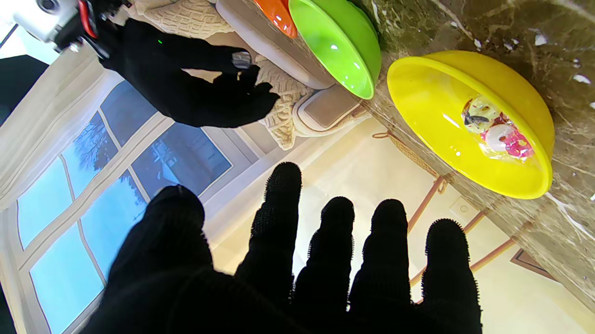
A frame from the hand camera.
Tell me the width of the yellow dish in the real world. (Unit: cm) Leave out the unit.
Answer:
12.1
